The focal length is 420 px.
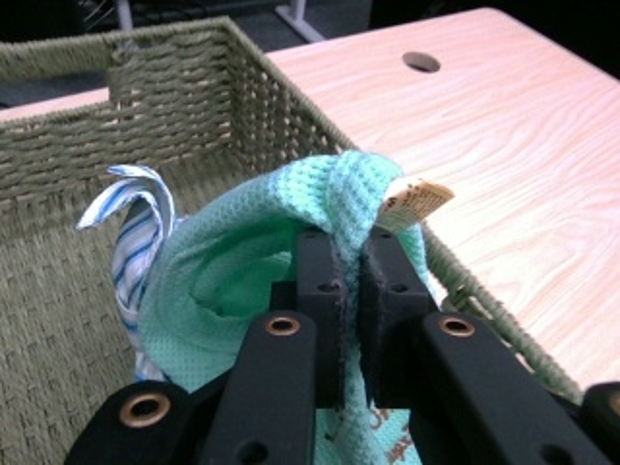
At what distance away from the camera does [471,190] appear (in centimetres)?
39.2

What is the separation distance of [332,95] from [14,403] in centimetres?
38.0

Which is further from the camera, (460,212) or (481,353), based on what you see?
(460,212)

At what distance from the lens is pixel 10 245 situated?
0.28m

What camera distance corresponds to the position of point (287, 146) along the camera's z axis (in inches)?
10.96

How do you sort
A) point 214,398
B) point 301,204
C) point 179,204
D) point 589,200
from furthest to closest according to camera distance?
1. point 589,200
2. point 179,204
3. point 301,204
4. point 214,398

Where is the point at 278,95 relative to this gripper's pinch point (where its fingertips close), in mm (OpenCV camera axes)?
(-29, -93, 149)

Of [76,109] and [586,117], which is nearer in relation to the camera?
[76,109]

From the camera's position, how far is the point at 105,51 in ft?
0.84

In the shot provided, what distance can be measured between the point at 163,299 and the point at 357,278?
8.0cm

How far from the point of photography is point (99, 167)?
31.6 cm

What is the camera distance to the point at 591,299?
33.5 centimetres

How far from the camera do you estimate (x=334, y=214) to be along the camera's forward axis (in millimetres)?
105

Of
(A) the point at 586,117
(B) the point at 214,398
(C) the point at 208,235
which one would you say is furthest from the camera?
(A) the point at 586,117

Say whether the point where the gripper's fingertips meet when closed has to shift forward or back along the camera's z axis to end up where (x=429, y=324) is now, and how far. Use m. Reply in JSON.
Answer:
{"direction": "back", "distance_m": 0.042}

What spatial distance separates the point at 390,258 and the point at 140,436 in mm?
58

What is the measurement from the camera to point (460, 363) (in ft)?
0.20

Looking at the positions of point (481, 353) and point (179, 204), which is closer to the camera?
point (481, 353)

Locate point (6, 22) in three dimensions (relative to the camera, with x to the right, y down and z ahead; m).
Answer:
(-0.935, -0.649, 1.279)

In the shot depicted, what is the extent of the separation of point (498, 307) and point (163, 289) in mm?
132

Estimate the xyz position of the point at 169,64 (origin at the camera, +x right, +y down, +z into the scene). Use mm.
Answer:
(-96, -114, 285)

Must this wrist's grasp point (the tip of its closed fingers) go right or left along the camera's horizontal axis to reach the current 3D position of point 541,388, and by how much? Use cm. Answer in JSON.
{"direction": "right", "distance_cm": 2.3}

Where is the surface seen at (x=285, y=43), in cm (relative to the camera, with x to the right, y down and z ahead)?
(-10.4, -81.4, 180.7)

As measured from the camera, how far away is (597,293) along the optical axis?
0.34 meters

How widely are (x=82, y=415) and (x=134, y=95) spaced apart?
0.20 metres

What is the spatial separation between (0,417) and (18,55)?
198 millimetres

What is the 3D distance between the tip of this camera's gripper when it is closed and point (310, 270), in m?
0.03
